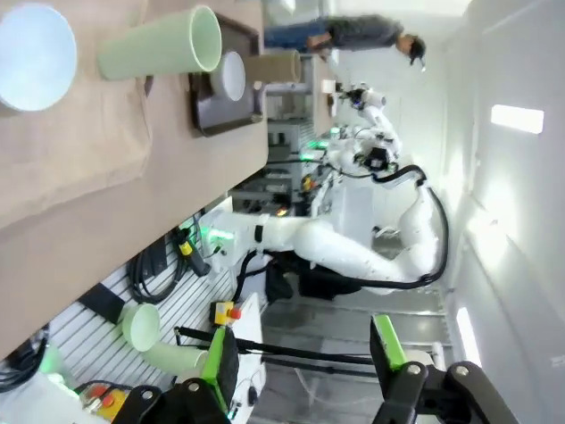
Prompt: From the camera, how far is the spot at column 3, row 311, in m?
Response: Roughly 0.275 meters

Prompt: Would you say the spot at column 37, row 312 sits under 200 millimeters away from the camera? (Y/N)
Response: N

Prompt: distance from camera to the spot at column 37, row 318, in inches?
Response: Roughly 13.1 inches

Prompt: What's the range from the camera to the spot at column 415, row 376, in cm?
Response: Roughly 9.0 centimeters

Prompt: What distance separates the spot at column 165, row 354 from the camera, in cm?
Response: Roughly 71.0 centimeters

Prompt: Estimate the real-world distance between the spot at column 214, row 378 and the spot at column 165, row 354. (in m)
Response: Roughly 0.732 meters

